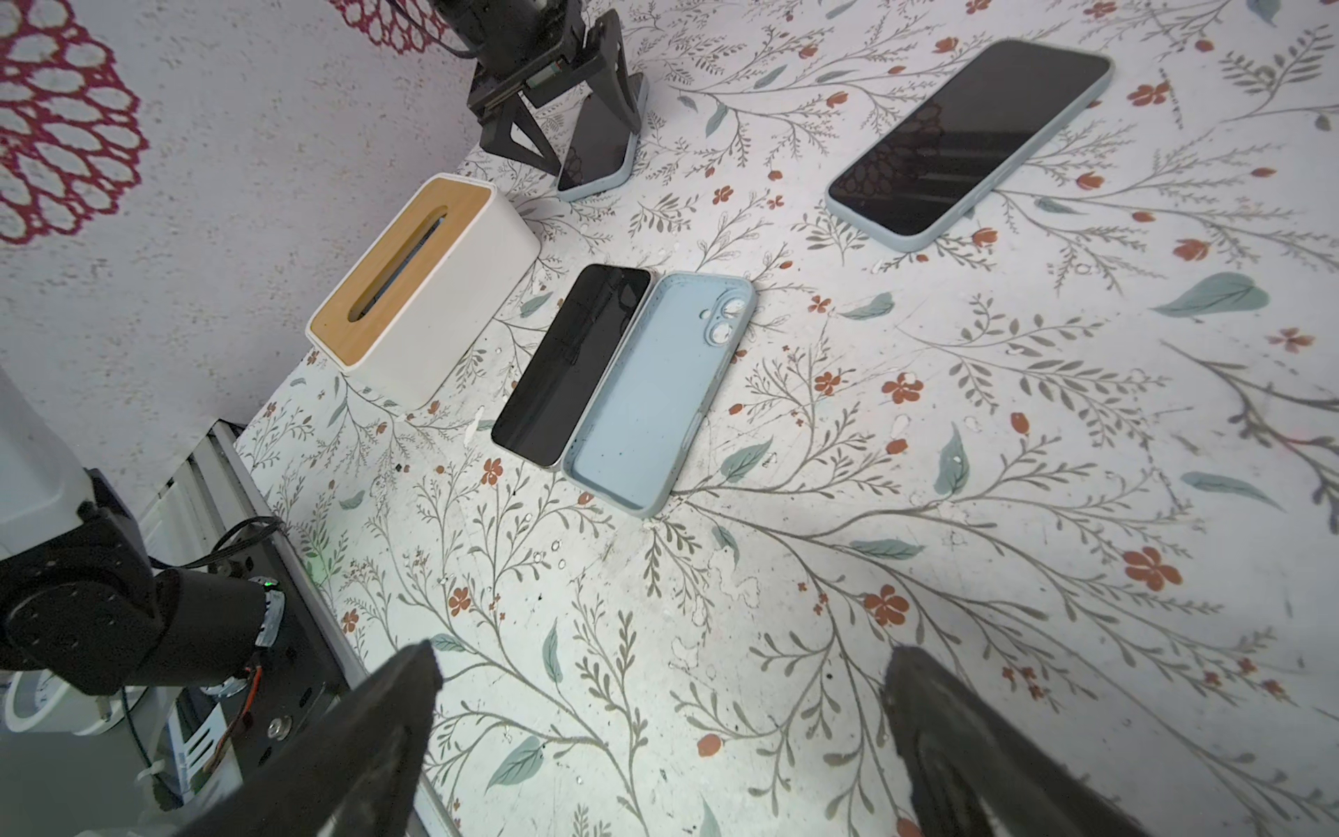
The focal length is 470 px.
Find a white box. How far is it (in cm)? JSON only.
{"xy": [435, 318], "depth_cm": 36.8}
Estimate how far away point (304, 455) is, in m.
0.429
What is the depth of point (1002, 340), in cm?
22.3
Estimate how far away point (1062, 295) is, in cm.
22.1
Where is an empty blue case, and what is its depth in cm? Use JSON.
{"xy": [653, 391], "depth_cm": 29.3}
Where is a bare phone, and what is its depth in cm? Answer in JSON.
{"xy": [571, 363], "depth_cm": 32.6}
